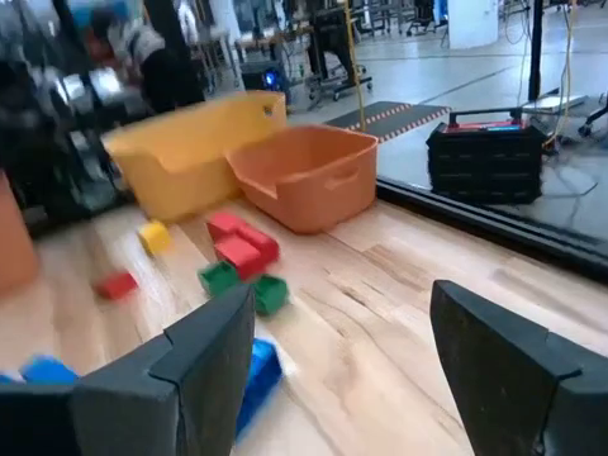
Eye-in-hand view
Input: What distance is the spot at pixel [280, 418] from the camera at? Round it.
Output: About 11 inches.
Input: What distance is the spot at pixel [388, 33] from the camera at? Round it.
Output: About 213 inches.
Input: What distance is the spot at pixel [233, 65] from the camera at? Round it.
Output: About 166 inches.
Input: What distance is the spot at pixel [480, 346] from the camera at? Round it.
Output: About 3 inches.
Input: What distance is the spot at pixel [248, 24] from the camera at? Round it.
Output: About 163 inches.
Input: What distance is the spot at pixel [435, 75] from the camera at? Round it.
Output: About 183 inches.
